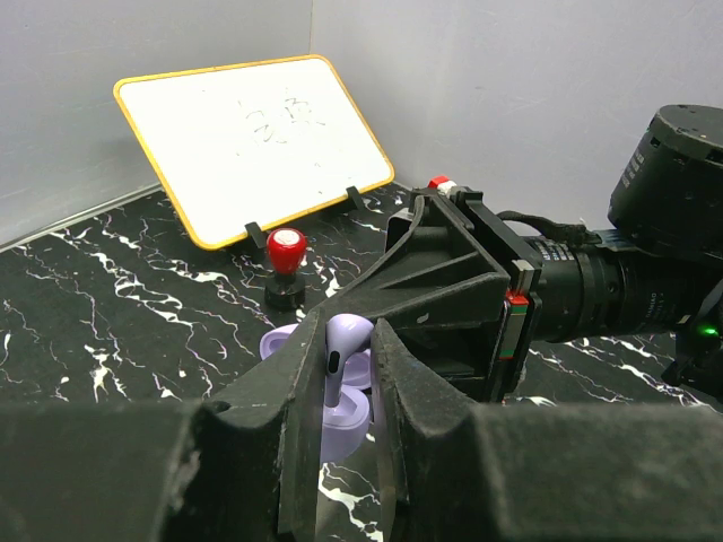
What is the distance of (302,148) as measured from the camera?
1.810 ft

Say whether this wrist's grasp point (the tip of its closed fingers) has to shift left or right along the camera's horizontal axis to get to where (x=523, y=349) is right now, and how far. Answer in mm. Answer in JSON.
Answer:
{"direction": "right", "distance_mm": 76}

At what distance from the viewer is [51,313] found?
15.84 inches

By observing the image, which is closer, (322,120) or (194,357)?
(194,357)

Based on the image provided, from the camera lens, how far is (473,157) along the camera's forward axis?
24.00 inches

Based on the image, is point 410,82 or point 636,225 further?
point 410,82

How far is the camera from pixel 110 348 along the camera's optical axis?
381 millimetres

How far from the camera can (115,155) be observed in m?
0.55

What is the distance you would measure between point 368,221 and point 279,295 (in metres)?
0.19

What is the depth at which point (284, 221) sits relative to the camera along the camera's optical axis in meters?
0.50

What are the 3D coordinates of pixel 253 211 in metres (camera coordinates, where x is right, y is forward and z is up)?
(-0.110, 0.488, 0.069)

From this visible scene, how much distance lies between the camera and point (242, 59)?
62.2 centimetres

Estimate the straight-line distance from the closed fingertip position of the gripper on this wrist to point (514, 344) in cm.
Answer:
8.4

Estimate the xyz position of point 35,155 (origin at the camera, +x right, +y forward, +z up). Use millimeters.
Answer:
(-344, 473, 129)

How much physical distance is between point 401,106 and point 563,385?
0.44m

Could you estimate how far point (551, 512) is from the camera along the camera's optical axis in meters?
0.03

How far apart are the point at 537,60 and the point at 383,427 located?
54.2cm

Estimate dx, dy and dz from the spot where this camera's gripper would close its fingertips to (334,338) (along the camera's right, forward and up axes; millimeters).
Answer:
(-4, -10, -1)

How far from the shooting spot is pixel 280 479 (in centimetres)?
6.3

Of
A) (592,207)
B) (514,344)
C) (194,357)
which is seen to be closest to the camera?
(514,344)

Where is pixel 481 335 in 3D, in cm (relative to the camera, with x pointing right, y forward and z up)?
(5.7, 19.8, -2.8)

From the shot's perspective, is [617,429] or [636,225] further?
[636,225]

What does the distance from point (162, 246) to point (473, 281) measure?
0.41m

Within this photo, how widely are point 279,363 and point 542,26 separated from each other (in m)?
0.54

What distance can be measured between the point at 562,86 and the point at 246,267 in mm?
412

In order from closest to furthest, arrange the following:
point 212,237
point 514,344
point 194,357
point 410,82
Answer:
point 514,344 < point 194,357 < point 212,237 < point 410,82

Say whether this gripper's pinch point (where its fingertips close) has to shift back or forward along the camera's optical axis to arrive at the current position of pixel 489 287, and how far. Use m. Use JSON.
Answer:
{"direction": "forward", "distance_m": 0.025}
